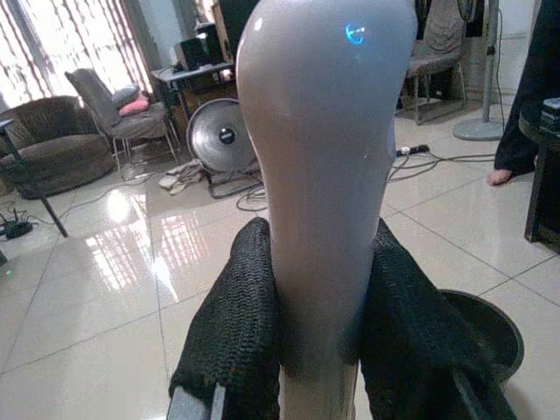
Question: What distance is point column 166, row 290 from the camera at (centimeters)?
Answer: Roughly 136.0 cm

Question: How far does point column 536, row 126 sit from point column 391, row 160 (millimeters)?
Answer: Roughly 1309 mm

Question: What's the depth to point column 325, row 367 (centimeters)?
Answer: Roughly 7.5 cm

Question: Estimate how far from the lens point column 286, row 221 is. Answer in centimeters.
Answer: Roughly 6.1 cm

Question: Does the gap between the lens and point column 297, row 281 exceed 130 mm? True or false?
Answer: False

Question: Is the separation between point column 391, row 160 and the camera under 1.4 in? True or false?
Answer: False

